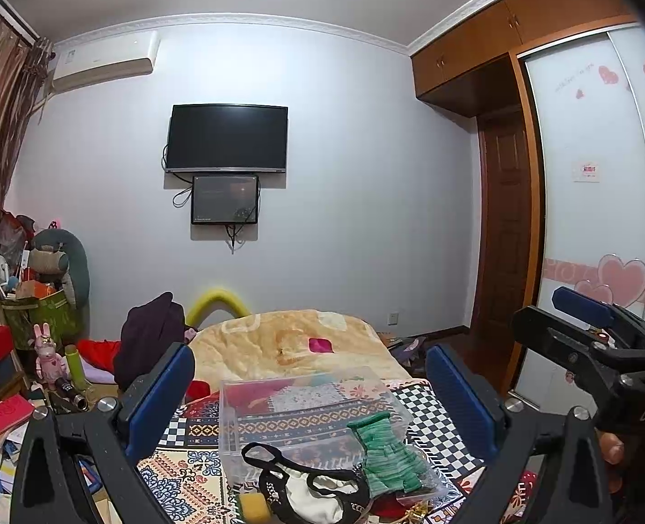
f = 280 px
- What's farther from the viewpoint: pixel (158, 86) or pixel (498, 356)? Use a full sentence.
- Of pixel (158, 86) and pixel (498, 356), the camera is farther from pixel (498, 356).
- What's farther from the viewpoint: pixel (226, 403) or pixel (306, 306)? Use a full sentence.
- Of pixel (226, 403) and pixel (306, 306), the camera is farther from pixel (306, 306).
- What's farther from the viewpoint: pixel (316, 106) or pixel (444, 277)? Use a full sentence.
- Of pixel (316, 106) and pixel (444, 277), the camera is farther from pixel (444, 277).
- Quick one: depth of pixel (516, 113)? A rough figure will do. Use a full sentence.
- The distance between the lens and pixel (516, 113) is 163 cm.
